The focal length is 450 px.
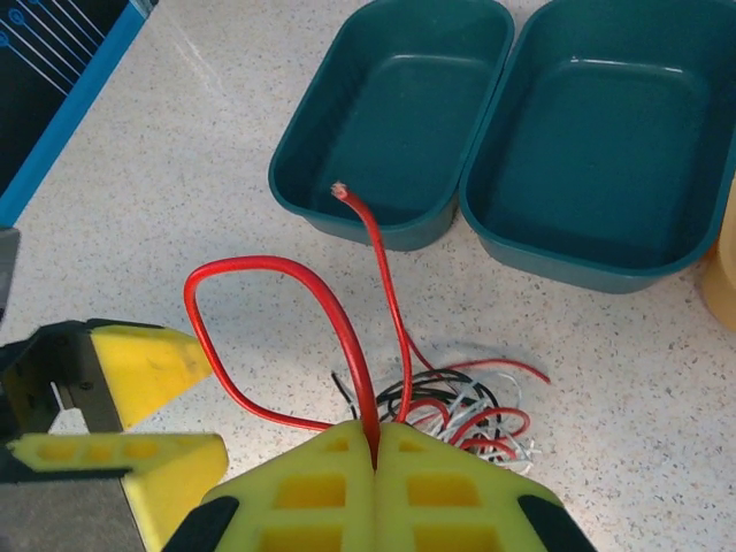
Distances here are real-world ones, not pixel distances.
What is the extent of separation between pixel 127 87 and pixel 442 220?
50.5 cm

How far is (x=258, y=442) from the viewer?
364 millimetres

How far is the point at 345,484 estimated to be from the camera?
2.74 inches

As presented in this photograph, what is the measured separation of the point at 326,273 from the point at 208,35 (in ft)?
1.35

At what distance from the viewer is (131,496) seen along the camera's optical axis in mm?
130

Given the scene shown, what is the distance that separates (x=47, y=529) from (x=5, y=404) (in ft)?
0.25

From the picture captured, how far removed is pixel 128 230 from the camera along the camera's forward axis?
0.50 m

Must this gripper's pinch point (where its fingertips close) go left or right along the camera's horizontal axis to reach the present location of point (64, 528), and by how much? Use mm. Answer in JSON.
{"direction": "left", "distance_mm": 87}

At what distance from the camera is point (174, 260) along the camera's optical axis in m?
0.46

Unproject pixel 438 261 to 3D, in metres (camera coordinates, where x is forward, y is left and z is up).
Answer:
(0.383, -0.059, 0.016)

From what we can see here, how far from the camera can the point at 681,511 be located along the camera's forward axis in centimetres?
27.5

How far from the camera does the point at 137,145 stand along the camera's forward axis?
549mm

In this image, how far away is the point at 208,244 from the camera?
1.504ft

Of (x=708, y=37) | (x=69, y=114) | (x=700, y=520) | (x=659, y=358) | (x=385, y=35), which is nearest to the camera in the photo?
(x=700, y=520)

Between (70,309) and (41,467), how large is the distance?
413mm

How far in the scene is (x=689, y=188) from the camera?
1.106 ft

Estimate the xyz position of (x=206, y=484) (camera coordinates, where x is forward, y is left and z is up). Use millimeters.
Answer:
(154, 56, -70)

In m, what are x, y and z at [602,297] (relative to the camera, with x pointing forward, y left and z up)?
(0.336, -0.174, -0.012)

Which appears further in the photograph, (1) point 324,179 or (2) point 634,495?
(1) point 324,179

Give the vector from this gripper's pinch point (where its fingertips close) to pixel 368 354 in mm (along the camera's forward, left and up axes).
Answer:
(275, 2, -26)

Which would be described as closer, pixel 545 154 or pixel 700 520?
pixel 700 520

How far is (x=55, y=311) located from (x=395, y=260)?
1.227ft

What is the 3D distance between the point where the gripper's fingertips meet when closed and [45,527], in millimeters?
102

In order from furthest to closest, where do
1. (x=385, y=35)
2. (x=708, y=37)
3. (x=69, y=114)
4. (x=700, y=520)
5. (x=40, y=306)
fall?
(x=69, y=114), (x=40, y=306), (x=385, y=35), (x=708, y=37), (x=700, y=520)

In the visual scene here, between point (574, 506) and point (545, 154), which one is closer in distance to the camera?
point (574, 506)

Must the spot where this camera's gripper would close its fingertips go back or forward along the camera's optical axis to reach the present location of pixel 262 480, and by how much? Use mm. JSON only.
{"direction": "back", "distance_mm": 24}

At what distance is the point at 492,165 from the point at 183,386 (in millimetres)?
289
